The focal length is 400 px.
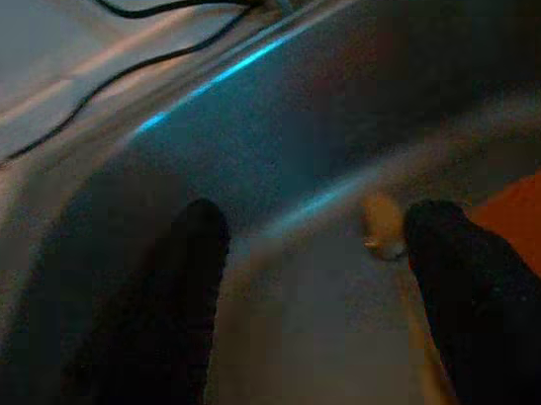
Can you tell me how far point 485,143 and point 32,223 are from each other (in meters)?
0.387

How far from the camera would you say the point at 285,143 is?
1.165ft

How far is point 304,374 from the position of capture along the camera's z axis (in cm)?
30.3

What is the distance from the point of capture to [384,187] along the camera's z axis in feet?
1.268

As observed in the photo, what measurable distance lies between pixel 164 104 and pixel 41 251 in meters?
0.142

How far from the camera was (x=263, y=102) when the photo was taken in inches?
13.09

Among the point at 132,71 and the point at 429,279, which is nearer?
the point at 429,279

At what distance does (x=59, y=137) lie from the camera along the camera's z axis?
371 mm

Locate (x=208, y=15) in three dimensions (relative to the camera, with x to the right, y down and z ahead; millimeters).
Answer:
(-58, -174, 365)

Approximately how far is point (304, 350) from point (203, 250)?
25.7cm

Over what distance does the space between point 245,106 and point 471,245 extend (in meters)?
0.277

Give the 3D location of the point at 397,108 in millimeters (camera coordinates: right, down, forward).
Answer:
(118, -88, 366)

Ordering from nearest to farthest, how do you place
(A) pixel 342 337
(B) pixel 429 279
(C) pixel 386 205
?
(B) pixel 429 279
(A) pixel 342 337
(C) pixel 386 205

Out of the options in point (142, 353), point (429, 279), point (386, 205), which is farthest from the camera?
point (386, 205)

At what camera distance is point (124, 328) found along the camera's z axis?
6.2 cm

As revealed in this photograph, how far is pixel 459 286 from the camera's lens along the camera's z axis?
0.235 ft

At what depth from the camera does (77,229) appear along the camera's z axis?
11.03 inches

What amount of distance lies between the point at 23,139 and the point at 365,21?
0.333 meters

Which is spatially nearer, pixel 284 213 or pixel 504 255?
pixel 504 255

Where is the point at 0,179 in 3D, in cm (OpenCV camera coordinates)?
(-24.3, -2.1, 36.3)

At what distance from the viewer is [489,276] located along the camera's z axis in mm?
65

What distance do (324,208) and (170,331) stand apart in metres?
0.326
